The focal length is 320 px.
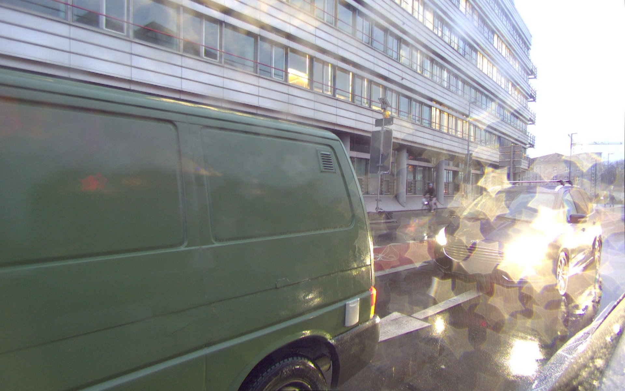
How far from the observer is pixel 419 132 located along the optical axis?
21360 millimetres

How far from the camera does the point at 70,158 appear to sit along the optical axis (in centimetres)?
103

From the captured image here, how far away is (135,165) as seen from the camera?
118cm

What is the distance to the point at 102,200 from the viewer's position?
106cm

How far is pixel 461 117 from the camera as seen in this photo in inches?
1066

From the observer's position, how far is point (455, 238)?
17.3 feet

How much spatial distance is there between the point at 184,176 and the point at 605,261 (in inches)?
381

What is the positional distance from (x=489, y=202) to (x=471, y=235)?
101 inches

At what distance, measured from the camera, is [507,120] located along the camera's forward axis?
1380 inches

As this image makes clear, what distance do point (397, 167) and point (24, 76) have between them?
21.9 meters

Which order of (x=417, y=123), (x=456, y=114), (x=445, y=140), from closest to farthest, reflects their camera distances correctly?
1. (x=417, y=123)
2. (x=445, y=140)
3. (x=456, y=114)

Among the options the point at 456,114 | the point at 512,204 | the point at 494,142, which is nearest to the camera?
the point at 512,204

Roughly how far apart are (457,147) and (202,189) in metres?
27.6

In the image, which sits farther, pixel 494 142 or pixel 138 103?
pixel 494 142

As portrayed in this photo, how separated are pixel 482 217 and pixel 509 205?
1736mm

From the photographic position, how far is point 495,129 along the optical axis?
1277 inches

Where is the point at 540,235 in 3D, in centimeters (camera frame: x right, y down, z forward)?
(340, 62, 474)

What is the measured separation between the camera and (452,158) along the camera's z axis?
92.6 feet

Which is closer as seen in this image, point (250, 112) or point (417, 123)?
point (250, 112)

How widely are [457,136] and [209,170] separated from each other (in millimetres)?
27526

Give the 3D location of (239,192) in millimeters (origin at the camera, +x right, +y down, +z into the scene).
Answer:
(-293, 4, 1381)

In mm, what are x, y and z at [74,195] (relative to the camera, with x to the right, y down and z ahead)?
(-729, 9, 1009)

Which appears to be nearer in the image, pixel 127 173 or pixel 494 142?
pixel 127 173
